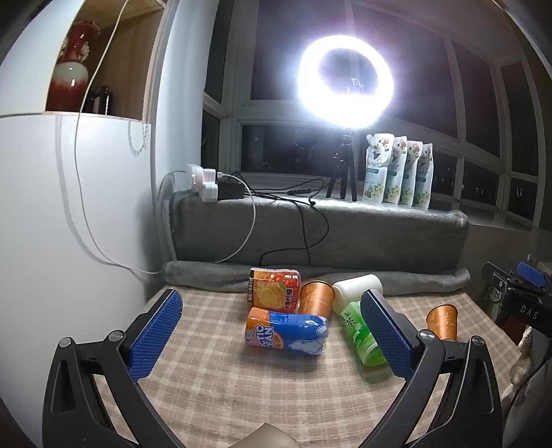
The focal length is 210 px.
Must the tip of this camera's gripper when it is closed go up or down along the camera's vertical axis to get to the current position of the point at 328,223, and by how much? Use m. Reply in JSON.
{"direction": "up", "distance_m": 0.049}

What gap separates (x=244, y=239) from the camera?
0.49 meters

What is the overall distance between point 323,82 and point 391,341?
0.58m

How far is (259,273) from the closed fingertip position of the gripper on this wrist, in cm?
27.1

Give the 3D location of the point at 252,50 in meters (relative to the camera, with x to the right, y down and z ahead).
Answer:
(-0.121, -1.074, 0.934)

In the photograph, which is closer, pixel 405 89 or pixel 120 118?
pixel 120 118

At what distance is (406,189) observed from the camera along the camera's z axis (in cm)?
59.8

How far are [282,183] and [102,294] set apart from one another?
106.5cm

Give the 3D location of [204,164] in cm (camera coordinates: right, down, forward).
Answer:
(-34.3, -33.1, 100.8)

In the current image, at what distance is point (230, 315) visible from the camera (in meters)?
0.39

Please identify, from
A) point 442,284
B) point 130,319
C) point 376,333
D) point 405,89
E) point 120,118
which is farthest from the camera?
point 405,89

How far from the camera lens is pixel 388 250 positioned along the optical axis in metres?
0.47

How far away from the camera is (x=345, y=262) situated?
0.49 metres

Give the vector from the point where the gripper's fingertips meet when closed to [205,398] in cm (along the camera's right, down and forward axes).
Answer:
(-8.9, 19.3, 7.7)

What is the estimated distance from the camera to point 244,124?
1.13m

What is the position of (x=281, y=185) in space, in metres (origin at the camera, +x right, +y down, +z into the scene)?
(0.052, -0.253, 1.204)

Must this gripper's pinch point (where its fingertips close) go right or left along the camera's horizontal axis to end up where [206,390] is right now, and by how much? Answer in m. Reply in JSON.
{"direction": "left", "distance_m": 0.091}

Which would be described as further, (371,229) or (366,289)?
(371,229)

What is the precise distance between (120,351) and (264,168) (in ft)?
4.07

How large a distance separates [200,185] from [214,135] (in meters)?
0.74

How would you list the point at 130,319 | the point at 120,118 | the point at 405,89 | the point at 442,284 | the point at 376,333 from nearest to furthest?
the point at 376,333 < the point at 120,118 < the point at 130,319 < the point at 442,284 < the point at 405,89

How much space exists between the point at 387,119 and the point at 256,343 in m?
1.33

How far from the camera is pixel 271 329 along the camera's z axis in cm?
29.2

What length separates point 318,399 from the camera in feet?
0.71

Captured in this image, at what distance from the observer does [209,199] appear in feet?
1.50

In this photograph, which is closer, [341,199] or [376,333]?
[376,333]

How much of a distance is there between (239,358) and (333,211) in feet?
1.15
